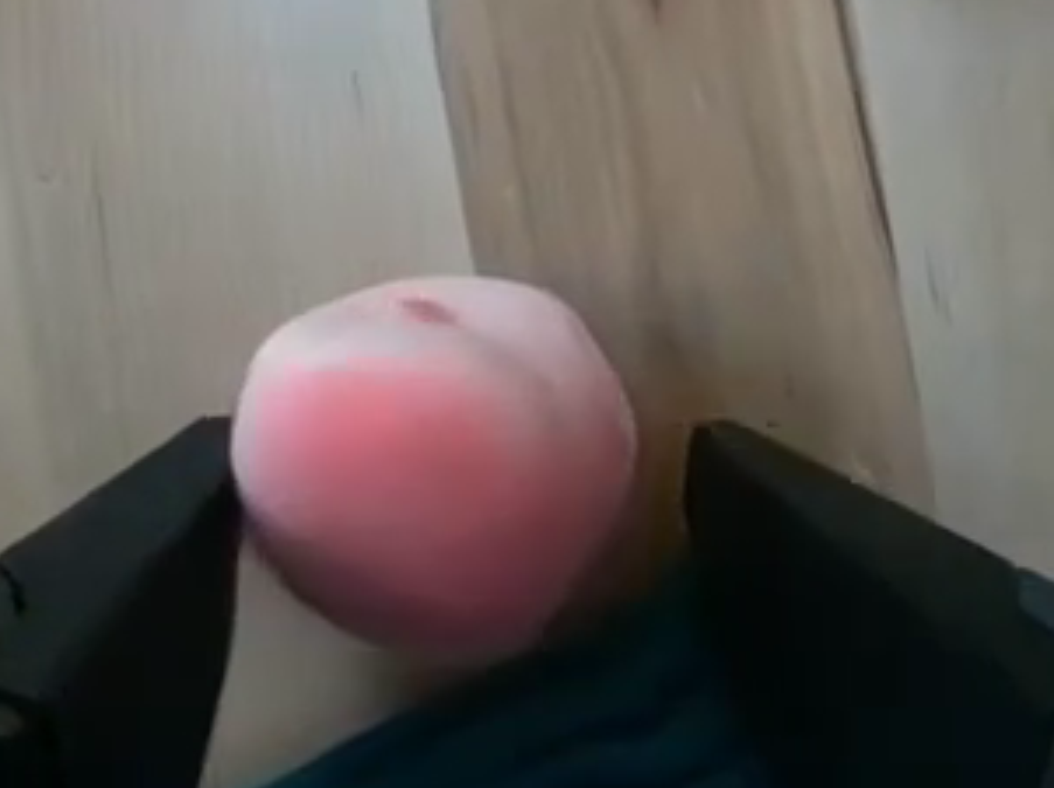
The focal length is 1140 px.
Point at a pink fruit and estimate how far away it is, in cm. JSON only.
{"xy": [432, 415], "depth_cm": 8.8}
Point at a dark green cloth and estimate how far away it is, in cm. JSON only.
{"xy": [565, 786], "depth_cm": 10.2}
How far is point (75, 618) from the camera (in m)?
0.07
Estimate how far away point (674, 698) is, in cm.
10.3
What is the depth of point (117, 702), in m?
0.07
